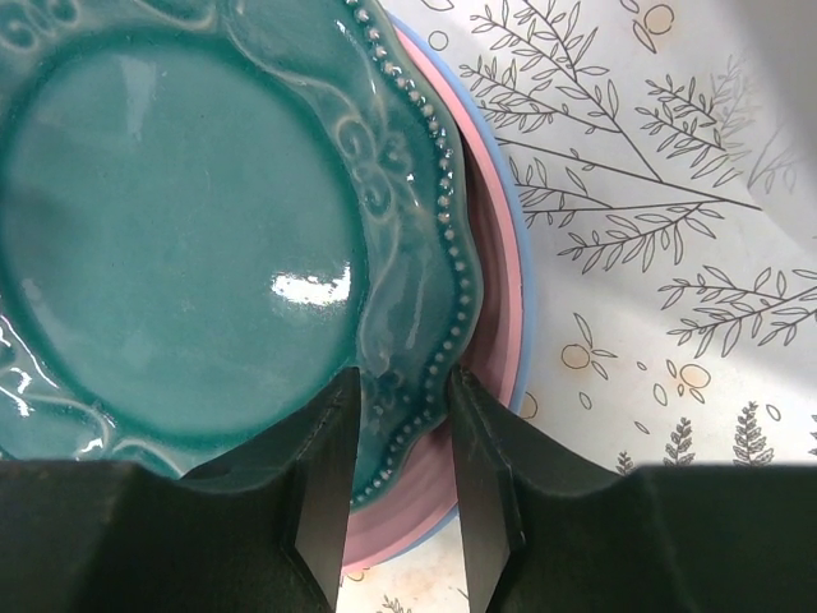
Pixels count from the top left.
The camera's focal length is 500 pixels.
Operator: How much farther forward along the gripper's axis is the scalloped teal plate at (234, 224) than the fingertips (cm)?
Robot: 4.1 cm.
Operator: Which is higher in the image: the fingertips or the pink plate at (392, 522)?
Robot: The fingertips.
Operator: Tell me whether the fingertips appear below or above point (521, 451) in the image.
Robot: Above.
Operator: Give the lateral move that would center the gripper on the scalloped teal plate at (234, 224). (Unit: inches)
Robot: Left by 2.1 in.
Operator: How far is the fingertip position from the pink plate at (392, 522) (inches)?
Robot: 1.9 in.
